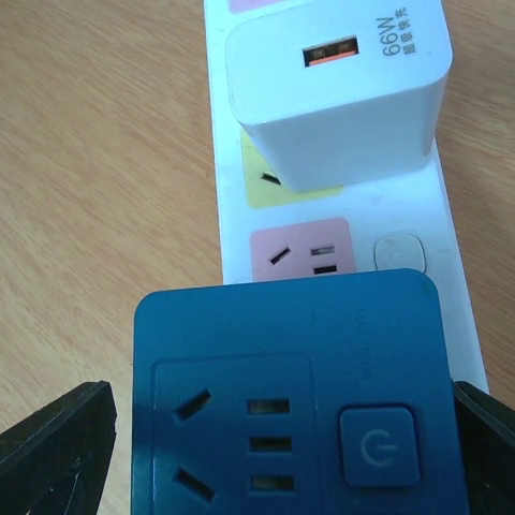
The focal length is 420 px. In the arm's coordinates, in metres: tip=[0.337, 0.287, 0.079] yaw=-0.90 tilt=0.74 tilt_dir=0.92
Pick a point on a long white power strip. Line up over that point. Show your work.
Long white power strip: pixel (393, 222)
Going straight down, the gripper lands at: (274, 403)
Error right in the picture ≈ 0.030 m
Error up in the picture ≈ 0.049 m
Picture right, in the arm's axes = (cos(yaw), sin(yaw)) = (cos(-0.90), sin(-0.90)) = (0.622, -0.783)
Picture up, in the arm's axes = (-sin(yaw), cos(yaw)) = (0.783, 0.622)
Move = error right × picture right + error up × picture up = 0.030 × (0.622, -0.783) + 0.049 × (0.783, 0.622) = (0.057, 0.007) m
New position = tip + move = (0.337, 0.287) + (0.057, 0.007) = (0.394, 0.294) m
Length of the move = √(0.057² + 0.007²) = 0.057 m
Lined up before moving (within 0.02 m)? 0.057 ≥ 0.02, so no
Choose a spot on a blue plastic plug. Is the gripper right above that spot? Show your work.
Blue plastic plug: pixel (297, 396)
Going straight down, the gripper lands at: (274, 403)
Error right in the picture ≈ 0.009 m
Error up in the picture ≈ 0.003 m
Picture right, in the arm's axes = (cos(yaw), sin(yaw)) = (cos(-0.90), sin(-0.90)) = (0.622, -0.783)
Picture up, in the arm's axes = (-sin(yaw), cos(yaw)) = (0.783, 0.622)
Move = error right × picture right + error up × picture up = 0.009 × (0.622, -0.783) + 0.003 × (0.783, 0.622) = (0.008, -0.005) m
New position = tip + move = (0.337, 0.287) + (0.008, -0.005) = (0.345, 0.282) m
Length of the move = √(0.008² + (-0.005)²) = 0.009 m
Lined up (within 0.02 m)? 0.009 < 0.02, so yes
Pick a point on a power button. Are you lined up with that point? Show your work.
Power button: pixel (378, 435)
Going straight down, the gripper lands at: (274, 403)
Error right in the picture ≈ 0.023 m
Error up in the picture ≈ -0.004 m
Picture right, in the arm's axes = (cos(yaw), sin(yaw)) = (cos(-0.90), sin(-0.90)) = (0.622, -0.783)
Picture up, in the arm's axes = (-sin(yaw), cos(yaw)) = (0.783, 0.622)
Move = error right × picture right + error up × picture up = 0.023 × (0.622, -0.783) + (-0.004) × (0.783, 0.622) = (0.011, -0.020) m
New position = tip + move = (0.337, 0.287) + (0.011, -0.020) = (0.348, 0.267) m
Length of the move = √(0.011² + (-0.020)²) = 0.023 m
Lined up (within 0.02 m)? 0.023 ≥ 0.02, so no
